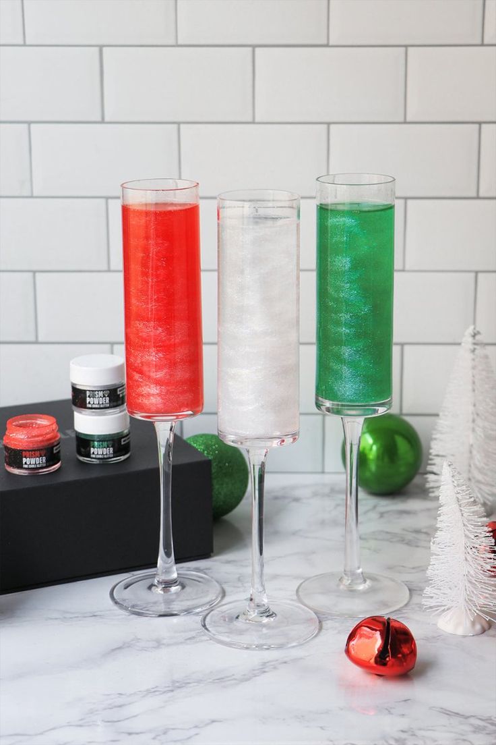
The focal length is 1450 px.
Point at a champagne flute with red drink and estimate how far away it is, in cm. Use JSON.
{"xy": [164, 364], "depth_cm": 81.4}
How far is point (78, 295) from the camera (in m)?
1.07
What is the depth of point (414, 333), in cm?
107.1
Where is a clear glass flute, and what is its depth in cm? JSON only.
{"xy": [257, 387], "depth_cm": 77.8}
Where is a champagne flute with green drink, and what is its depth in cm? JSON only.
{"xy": [354, 361], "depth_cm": 81.9}
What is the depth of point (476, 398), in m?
1.01
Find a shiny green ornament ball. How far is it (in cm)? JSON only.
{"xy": [223, 472], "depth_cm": 97.3}
